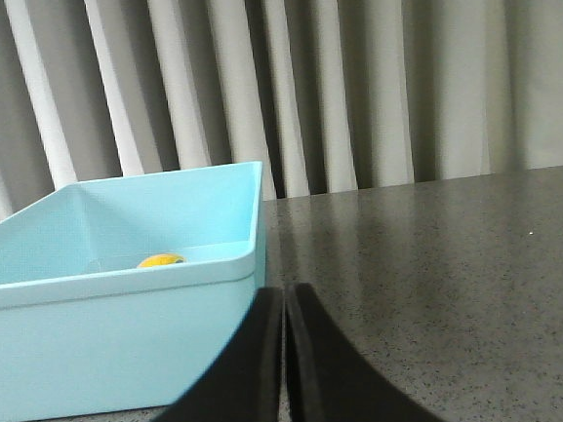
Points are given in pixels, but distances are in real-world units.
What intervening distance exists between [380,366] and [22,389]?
0.233 metres

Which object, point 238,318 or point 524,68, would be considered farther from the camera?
point 524,68

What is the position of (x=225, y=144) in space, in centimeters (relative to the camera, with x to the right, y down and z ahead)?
(-9.3, -11.1, 80.0)

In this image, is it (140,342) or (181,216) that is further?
(181,216)

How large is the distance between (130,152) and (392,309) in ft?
1.699

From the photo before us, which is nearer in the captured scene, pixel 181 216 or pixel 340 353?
pixel 340 353

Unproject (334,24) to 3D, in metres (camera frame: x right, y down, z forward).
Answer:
(0.077, -0.271, 0.689)

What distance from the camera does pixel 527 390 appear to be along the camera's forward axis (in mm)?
295

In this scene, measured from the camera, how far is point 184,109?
2.431ft

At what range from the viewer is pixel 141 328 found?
29.9 cm

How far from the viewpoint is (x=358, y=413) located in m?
0.066

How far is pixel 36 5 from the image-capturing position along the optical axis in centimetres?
68.8

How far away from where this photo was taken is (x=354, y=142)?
2.554 feet

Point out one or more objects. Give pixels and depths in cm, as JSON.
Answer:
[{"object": "box", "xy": [117, 345], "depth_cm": 30.3}]

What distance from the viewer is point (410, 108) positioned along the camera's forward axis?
2.441ft

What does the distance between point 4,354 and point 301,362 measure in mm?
286

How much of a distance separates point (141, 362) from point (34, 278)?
0.755 feet

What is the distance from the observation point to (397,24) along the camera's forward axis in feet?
2.230
